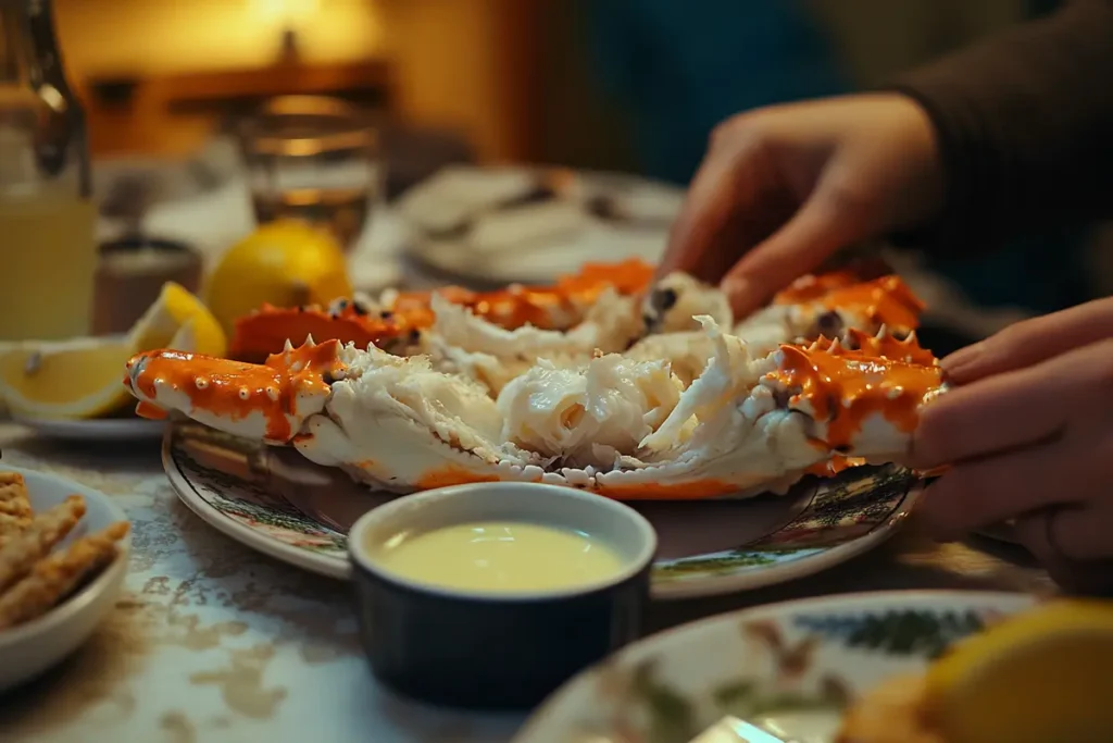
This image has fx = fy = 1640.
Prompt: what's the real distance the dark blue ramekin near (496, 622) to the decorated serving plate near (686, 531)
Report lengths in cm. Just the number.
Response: 11.1

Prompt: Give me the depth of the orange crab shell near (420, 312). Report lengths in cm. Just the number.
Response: 66.0

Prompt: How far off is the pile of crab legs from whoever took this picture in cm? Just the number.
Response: 57.6

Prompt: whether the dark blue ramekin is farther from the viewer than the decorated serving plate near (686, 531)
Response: no

